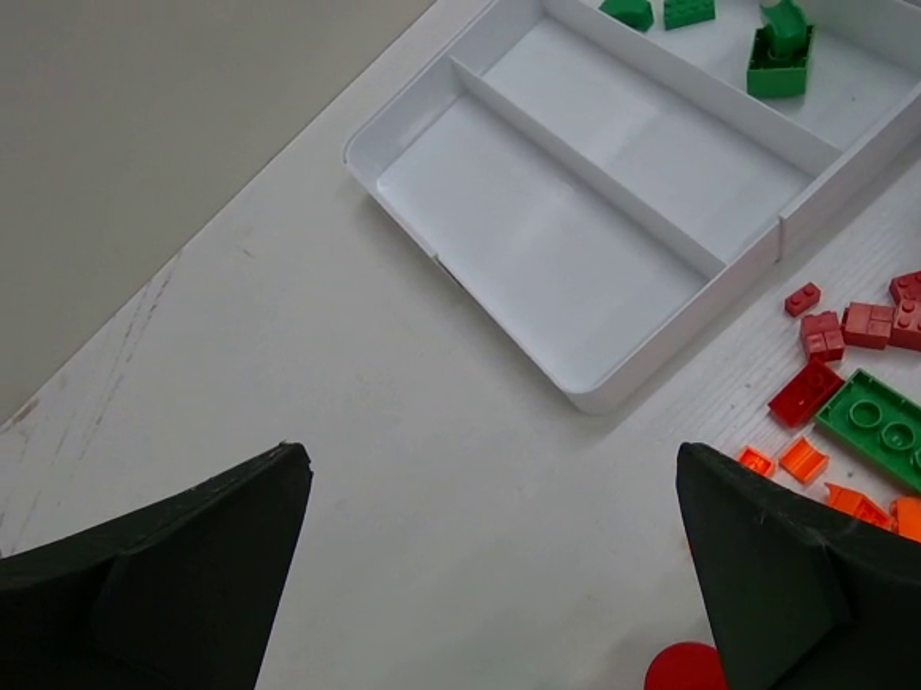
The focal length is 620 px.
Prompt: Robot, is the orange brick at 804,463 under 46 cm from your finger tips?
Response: yes

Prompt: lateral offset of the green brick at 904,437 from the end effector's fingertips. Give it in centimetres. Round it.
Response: right by 18

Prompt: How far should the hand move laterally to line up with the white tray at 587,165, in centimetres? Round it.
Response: right by 5

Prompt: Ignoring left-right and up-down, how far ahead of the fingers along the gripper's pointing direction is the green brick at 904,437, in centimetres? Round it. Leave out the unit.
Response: 7

